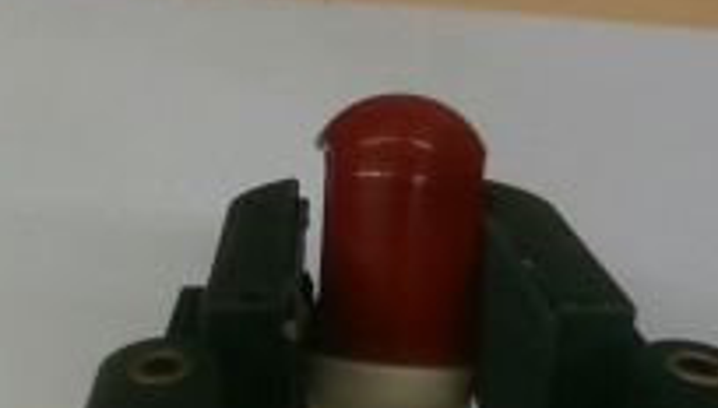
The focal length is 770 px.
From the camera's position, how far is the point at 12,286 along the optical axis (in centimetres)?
22.9

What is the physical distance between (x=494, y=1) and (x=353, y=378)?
10.59 inches

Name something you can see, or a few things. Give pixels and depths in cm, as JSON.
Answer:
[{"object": "red cap", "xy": [402, 223], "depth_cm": 8.4}, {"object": "brush handle", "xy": [392, 402], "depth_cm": 8.5}]

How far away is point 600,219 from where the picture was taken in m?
0.242

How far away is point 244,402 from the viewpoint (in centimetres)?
7.5

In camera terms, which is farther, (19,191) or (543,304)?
(19,191)

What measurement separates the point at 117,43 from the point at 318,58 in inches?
3.07

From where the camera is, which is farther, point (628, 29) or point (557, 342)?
point (628, 29)

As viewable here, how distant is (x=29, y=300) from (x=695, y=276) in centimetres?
19.8

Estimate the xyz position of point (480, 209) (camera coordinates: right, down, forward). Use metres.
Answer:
(0.014, 0.001, 0.091)

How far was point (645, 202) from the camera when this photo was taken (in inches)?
9.65

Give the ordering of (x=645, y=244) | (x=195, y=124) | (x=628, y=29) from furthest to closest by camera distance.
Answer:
(x=628, y=29)
(x=195, y=124)
(x=645, y=244)

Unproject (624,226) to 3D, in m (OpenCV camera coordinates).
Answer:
(0.081, 0.007, 0.240)

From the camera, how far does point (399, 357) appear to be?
8.5 centimetres

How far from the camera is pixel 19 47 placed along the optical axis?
0.946ft

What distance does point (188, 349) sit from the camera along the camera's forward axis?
0.071 metres

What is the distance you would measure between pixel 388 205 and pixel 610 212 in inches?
6.94

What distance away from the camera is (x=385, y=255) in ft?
0.277
